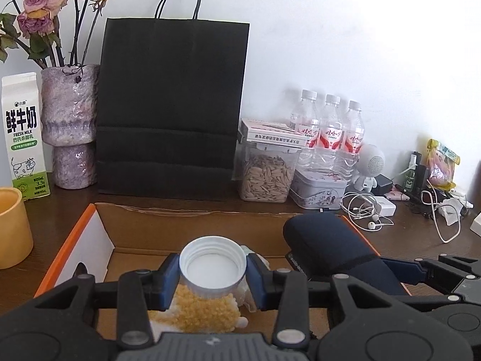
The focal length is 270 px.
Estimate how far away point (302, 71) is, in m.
0.518
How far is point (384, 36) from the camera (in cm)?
47.9
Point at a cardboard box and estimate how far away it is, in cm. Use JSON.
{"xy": [180, 222], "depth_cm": 31.3}
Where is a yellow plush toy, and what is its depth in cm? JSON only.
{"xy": [205, 309], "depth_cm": 20.4}
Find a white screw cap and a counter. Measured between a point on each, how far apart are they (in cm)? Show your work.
White screw cap: pixel (213, 265), depth ≈ 14.6 cm
Counter: pixel (412, 242), depth ≈ 41.3 cm
Gap across the image ≈ 39.5 cm
Depth gap = 41.3 − 14.6 = 26.7 cm
Total distance = √(gap across the image² + depth gap²) = √(39.5² + 26.7²) = 47.7 cm
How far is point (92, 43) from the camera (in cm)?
44.2
